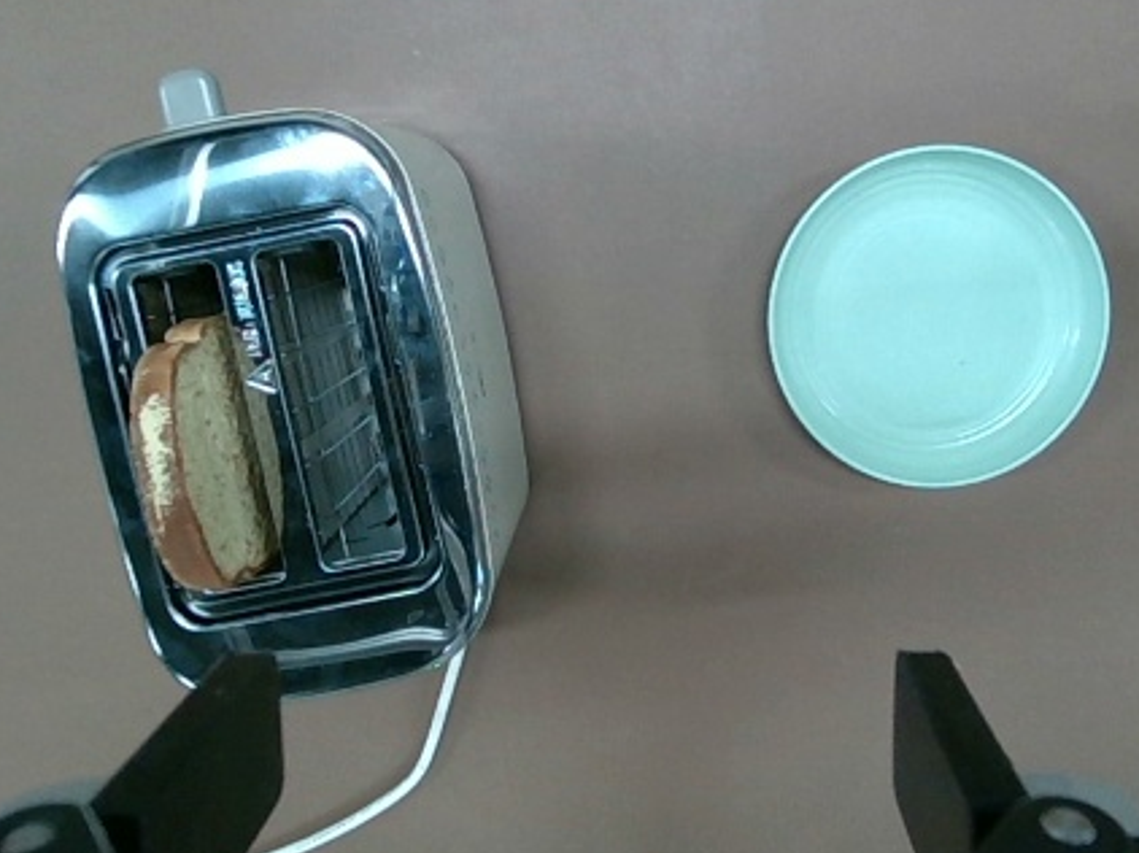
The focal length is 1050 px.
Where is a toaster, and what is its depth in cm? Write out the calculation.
Pixel: (422, 349)
Endpoints: (240, 118), (366, 684)
Apparent size = √((366 - 240)² + (684 - 118)²) = 580 px
True size ≈ 24.5 cm
Depth = focal length × true size / apparent size = 1050 × 24.5 / 580 = 44.4 cm
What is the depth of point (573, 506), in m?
0.629
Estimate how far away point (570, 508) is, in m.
0.629
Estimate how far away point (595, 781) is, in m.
0.644
